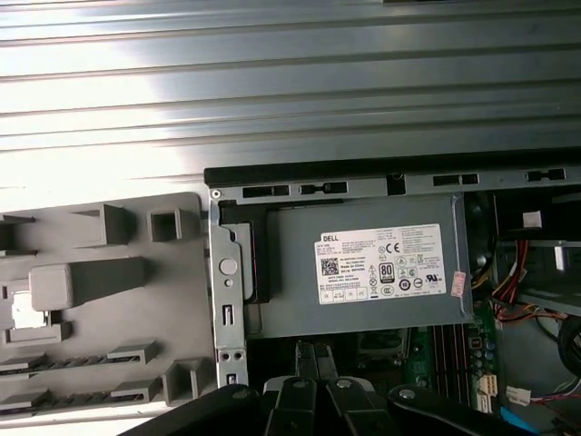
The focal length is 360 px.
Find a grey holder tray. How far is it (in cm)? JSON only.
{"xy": [109, 272], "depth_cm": 29.3}
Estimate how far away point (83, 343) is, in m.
0.36
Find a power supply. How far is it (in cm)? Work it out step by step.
Position in the image: (363, 269)
Opposite edges: (270, 270), (467, 256)
Apparent size = √((467 - 270)² + (270 - 256)²) = 197 px
True size ≈ 12.0 cm
Distance from the camera = focal length · true size / apparent size = 360 · 12.0 / 197 = 21.9 cm
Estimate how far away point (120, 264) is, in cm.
31.6
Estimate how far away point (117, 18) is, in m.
0.38
